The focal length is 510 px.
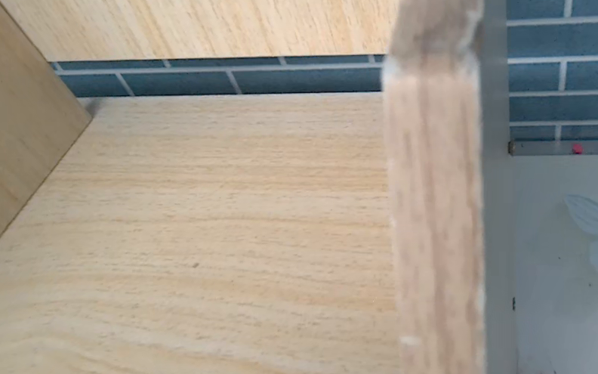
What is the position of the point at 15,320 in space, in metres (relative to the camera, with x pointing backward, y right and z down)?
(-0.216, -0.093, 0.041)

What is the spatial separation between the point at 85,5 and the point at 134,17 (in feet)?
0.06

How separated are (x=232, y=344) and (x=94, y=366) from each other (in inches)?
1.76

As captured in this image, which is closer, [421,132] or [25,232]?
[421,132]

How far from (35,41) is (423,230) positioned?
0.23m

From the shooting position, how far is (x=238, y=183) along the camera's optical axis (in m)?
0.23

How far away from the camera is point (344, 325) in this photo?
0.17 m

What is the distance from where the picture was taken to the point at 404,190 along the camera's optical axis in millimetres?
59

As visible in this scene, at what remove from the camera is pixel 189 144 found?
0.25 meters

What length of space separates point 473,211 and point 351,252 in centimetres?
13.5

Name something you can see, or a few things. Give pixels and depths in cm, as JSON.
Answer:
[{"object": "end panel", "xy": [436, 222], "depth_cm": 5.9}]

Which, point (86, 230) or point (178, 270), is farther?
point (86, 230)

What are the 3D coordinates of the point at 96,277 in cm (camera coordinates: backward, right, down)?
(-21.7, -6.9, 2.9)

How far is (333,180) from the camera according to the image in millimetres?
214

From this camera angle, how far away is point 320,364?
0.17 meters

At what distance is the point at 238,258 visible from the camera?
20.2 cm

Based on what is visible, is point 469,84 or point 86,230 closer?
point 469,84

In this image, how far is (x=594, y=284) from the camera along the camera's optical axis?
15.52 inches
